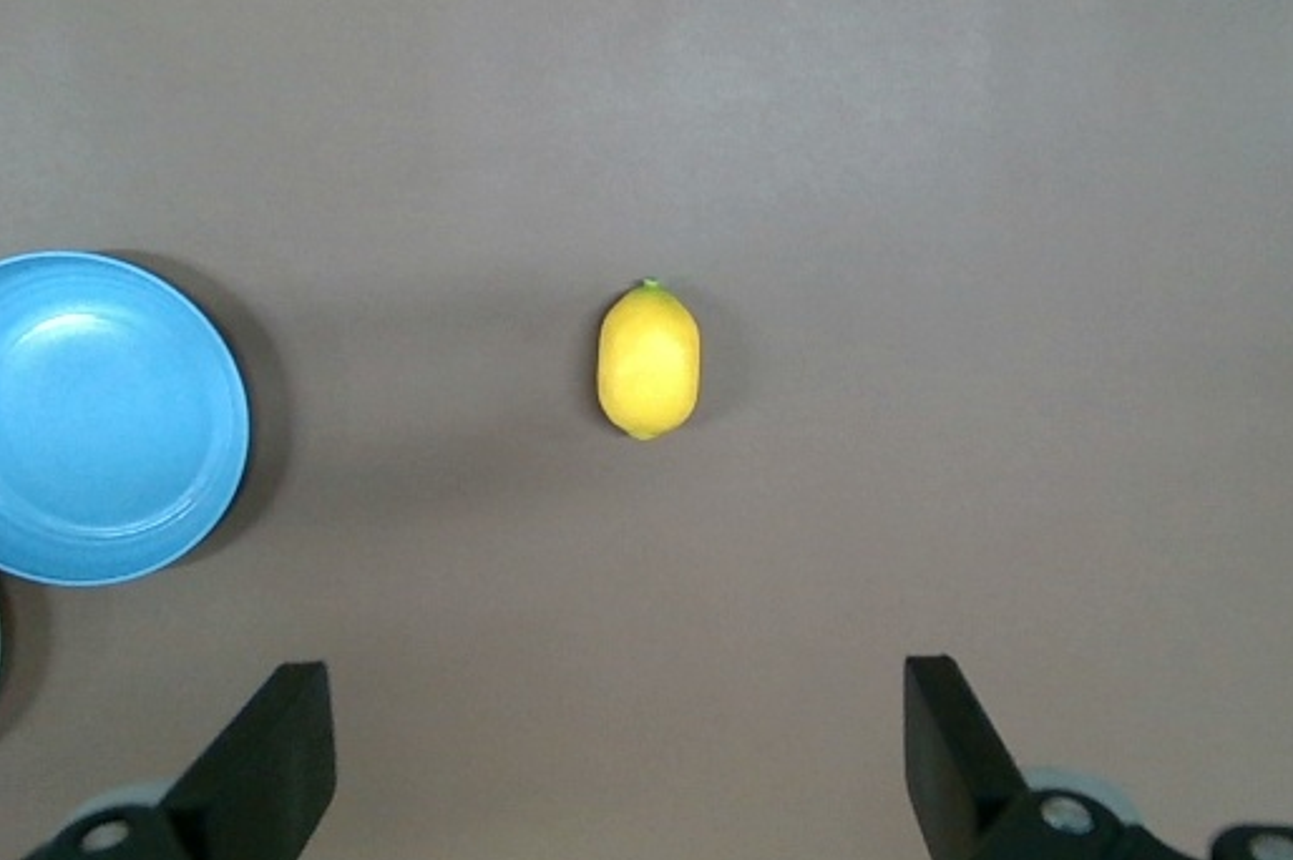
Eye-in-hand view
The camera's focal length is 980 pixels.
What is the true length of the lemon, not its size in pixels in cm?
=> ~9.1 cm
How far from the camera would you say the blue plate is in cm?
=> ~57.0 cm
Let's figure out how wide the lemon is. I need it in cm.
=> ~6.0 cm
